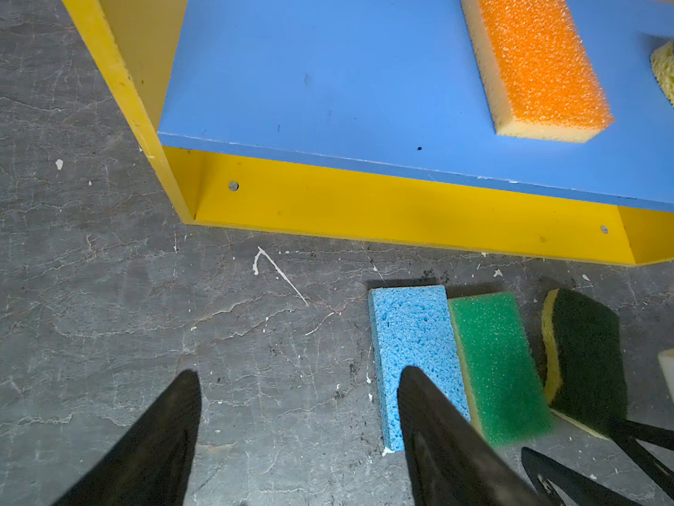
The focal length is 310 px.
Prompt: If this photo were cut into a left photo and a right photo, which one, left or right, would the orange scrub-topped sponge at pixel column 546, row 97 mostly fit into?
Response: right

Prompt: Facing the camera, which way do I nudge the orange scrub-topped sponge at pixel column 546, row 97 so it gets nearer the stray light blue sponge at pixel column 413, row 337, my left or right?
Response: right

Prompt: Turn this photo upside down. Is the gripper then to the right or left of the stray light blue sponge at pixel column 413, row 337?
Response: right

